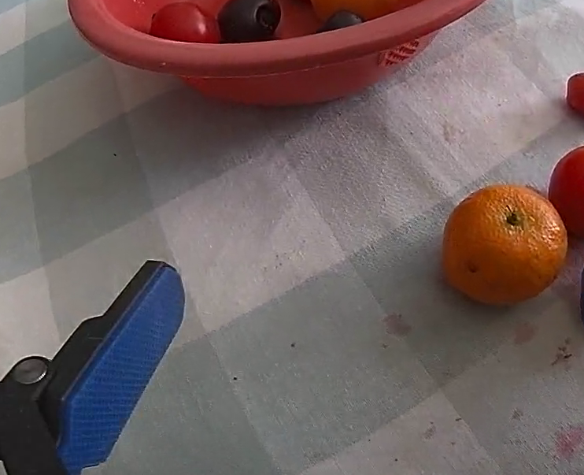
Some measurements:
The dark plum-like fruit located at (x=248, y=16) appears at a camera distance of 19.3 cm.
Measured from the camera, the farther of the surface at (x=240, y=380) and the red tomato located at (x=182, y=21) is the red tomato located at (x=182, y=21).
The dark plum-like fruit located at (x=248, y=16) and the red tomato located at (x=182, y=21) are 2.9 cm apart.
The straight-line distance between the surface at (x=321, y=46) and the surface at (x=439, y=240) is 7.6 cm.
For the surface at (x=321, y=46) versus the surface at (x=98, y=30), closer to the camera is the surface at (x=321, y=46).
